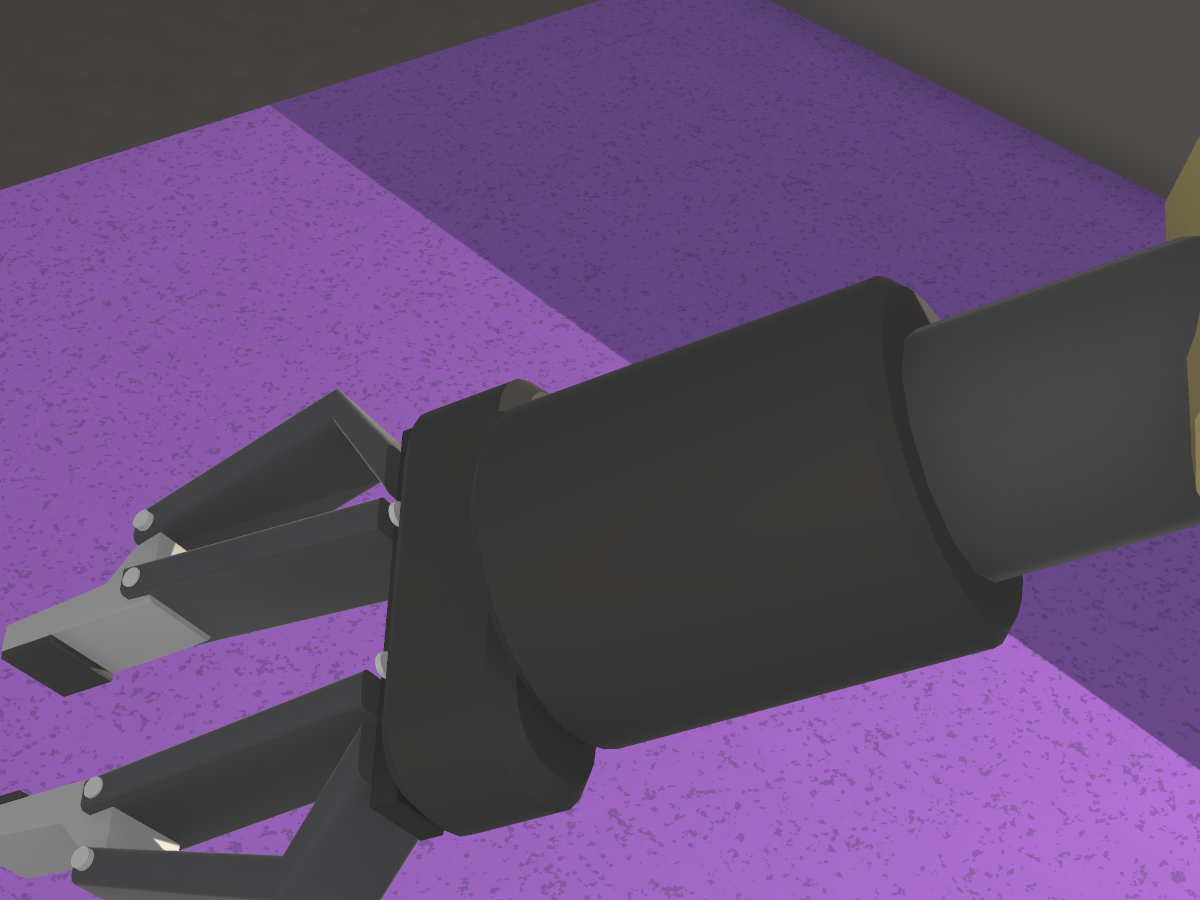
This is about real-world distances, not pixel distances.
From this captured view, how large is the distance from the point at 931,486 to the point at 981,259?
36.47 inches

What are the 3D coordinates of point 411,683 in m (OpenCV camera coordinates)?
(-0.034, 0.042, 0.350)

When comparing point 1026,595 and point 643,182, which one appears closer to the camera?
point 1026,595

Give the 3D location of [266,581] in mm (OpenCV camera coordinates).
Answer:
(-70, 27, 406)

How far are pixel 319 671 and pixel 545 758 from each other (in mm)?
579

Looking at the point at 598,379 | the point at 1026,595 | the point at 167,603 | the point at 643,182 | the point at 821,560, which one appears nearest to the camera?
the point at 821,560

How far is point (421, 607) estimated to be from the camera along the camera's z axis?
0.359 metres

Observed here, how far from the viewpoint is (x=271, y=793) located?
1.263 feet

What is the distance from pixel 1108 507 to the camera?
31.0 cm

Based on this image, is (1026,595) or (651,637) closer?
(651,637)

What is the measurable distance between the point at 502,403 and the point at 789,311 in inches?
2.68

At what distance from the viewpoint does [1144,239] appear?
1.238 meters

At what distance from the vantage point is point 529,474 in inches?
13.35

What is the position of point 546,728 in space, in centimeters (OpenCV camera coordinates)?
(-1.0, 5.0, 34.7)

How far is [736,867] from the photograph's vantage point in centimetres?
81.9

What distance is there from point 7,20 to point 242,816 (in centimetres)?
316.8

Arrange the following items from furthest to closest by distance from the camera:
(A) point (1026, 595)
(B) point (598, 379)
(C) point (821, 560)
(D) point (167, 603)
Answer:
1. (A) point (1026, 595)
2. (D) point (167, 603)
3. (B) point (598, 379)
4. (C) point (821, 560)

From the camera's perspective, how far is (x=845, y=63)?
143.0cm

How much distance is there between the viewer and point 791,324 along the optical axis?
1.080ft

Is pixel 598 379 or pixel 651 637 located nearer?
pixel 651 637

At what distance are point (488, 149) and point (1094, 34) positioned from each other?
407mm

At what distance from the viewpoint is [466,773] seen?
1.120 feet

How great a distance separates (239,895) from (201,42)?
3.064m
